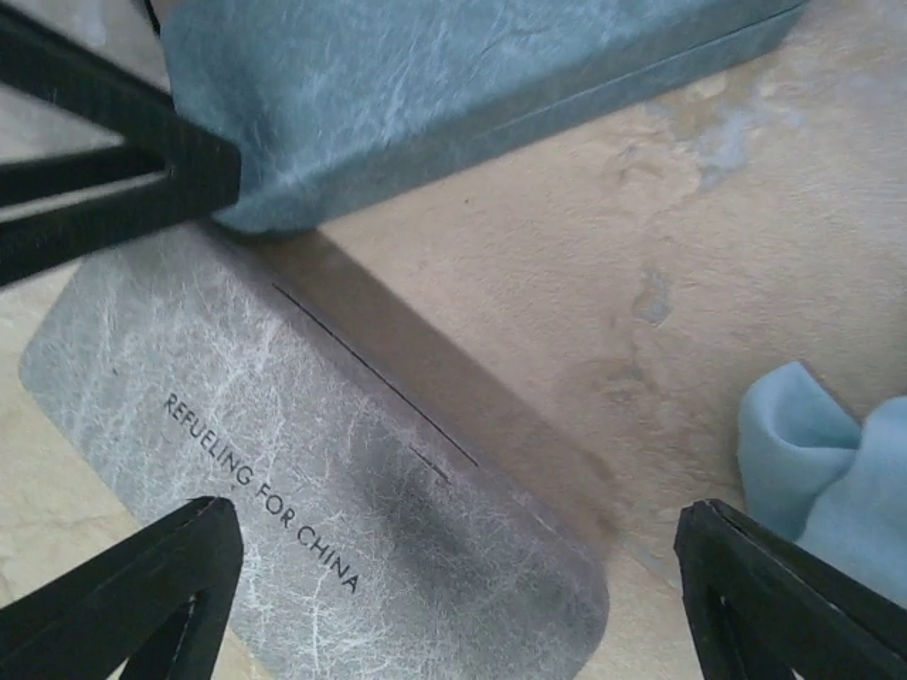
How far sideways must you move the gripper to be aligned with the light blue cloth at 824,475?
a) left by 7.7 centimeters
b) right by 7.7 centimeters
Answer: b) right by 7.7 centimeters
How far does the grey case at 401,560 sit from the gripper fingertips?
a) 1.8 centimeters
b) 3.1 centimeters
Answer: b) 3.1 centimeters
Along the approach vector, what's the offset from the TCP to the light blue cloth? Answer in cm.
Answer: 2.1 centimeters
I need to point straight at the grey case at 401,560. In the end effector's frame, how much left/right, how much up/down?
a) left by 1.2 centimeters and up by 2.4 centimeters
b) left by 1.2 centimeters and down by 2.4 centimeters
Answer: b) left by 1.2 centimeters and down by 2.4 centimeters
